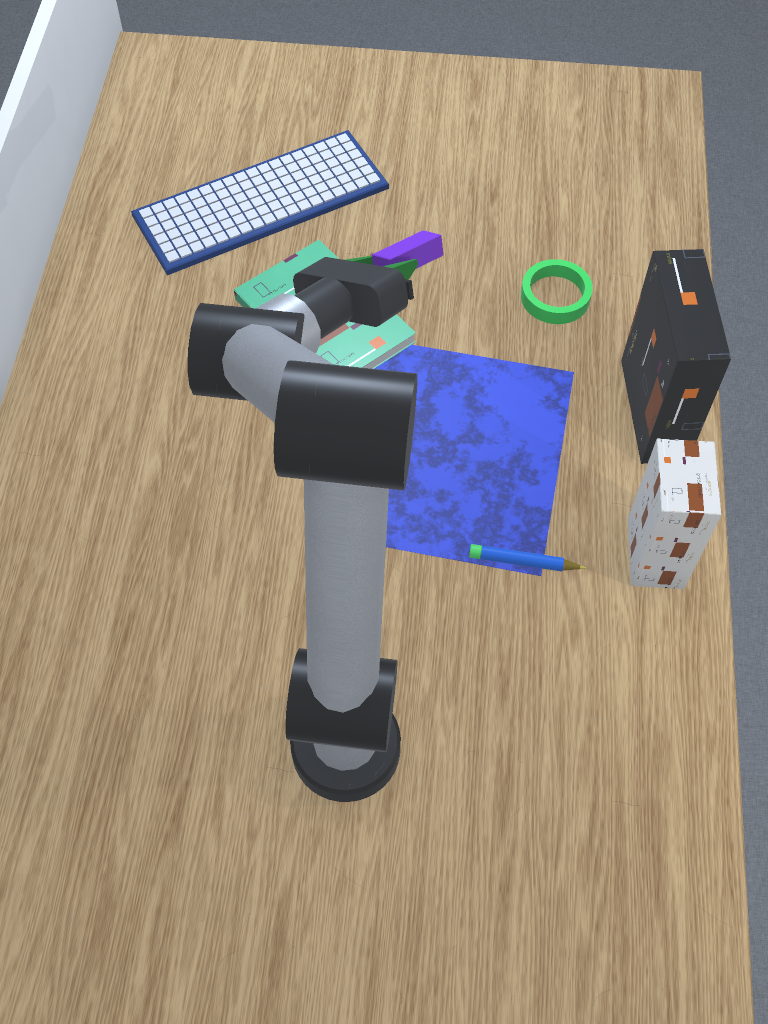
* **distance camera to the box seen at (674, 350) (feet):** 4.4
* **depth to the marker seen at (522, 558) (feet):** 4.7
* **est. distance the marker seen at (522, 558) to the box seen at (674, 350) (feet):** 1.0
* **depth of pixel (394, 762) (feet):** 4.2
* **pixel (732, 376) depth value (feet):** 8.2
